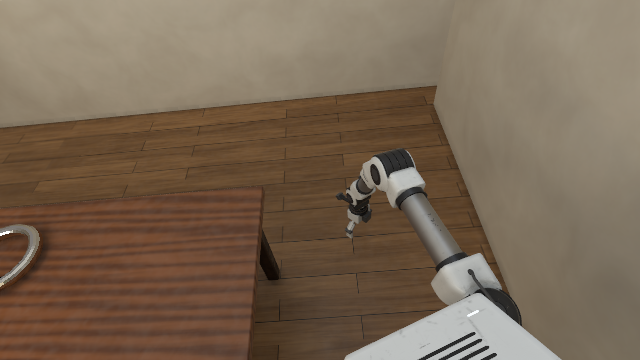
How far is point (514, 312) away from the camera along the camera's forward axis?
1.980 ft

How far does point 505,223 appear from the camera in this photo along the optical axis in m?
1.80

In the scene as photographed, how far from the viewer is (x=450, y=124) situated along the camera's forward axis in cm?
249.3

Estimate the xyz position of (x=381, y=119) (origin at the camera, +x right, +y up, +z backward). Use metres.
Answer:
(0.506, 0.498, -2.791)

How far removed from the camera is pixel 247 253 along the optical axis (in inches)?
50.65

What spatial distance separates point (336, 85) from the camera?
2968mm

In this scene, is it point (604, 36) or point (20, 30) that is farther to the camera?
point (20, 30)

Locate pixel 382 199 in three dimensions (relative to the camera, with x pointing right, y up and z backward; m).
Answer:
(0.421, -0.132, -2.287)

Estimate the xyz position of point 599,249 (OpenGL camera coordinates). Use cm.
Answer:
(96.0, -23.9, -116.5)

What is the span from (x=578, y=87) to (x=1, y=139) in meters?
4.22

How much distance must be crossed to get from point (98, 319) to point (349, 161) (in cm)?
178.8

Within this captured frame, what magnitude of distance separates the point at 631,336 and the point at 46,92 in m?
3.99

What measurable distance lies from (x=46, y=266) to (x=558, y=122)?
207.4cm

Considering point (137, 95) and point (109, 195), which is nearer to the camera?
point (109, 195)

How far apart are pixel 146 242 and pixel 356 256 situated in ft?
3.81

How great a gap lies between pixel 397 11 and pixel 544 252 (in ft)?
6.24

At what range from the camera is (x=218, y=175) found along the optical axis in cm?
255.6

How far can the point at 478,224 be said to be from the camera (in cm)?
210.6

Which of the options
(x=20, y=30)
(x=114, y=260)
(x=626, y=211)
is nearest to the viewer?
(x=626, y=211)

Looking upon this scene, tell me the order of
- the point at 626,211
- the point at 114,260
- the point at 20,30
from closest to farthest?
the point at 626,211 < the point at 114,260 < the point at 20,30

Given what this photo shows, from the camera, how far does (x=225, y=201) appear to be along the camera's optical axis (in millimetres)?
1454

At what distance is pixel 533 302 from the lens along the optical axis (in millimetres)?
1601

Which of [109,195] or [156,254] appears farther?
[109,195]
